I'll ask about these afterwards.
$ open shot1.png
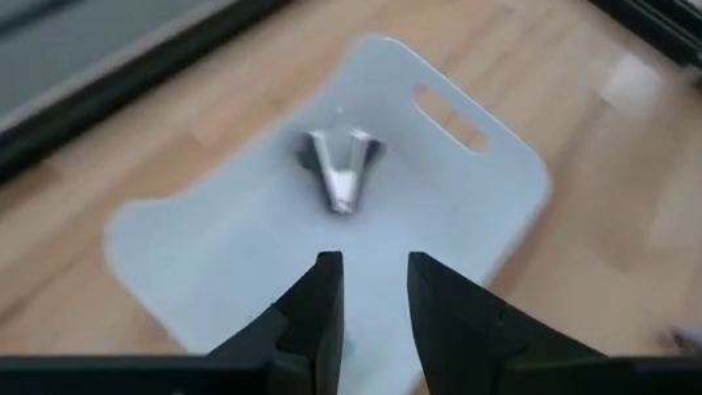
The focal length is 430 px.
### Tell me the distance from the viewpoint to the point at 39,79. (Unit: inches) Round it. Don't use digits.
Eleven inches

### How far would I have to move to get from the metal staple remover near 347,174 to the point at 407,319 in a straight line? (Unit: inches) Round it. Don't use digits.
Four inches

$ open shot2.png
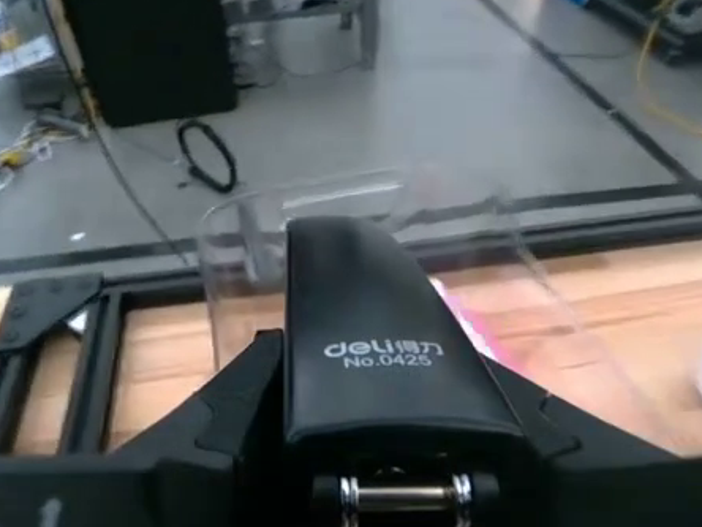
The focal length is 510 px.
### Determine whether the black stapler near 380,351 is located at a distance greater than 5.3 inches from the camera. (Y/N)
N

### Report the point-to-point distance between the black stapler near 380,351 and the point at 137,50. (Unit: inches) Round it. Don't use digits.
Ninety-four inches

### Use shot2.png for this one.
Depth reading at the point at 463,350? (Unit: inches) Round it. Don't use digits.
Three inches

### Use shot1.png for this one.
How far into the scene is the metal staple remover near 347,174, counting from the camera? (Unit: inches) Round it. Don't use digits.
Eleven inches

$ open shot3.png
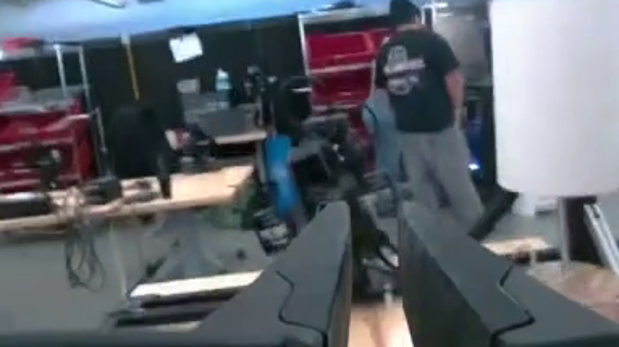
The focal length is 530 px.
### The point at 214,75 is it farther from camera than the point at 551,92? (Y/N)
Y

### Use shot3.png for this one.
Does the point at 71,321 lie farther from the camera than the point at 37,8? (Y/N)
N

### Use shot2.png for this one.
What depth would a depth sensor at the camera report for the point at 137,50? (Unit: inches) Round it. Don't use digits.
Eighty-two inches

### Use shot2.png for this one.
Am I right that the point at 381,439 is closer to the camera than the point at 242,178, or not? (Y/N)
Y

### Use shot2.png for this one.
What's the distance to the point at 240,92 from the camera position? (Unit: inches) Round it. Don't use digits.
One hundred one inches

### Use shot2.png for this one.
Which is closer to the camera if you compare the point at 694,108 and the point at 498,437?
The point at 498,437

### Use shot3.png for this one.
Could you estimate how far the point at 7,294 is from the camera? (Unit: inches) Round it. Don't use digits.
One hundred forty-five inches

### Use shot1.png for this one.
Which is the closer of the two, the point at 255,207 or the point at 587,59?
The point at 255,207

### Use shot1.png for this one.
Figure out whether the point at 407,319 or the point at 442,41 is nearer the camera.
The point at 407,319

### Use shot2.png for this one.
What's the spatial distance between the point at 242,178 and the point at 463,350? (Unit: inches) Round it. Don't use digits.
Eighty inches

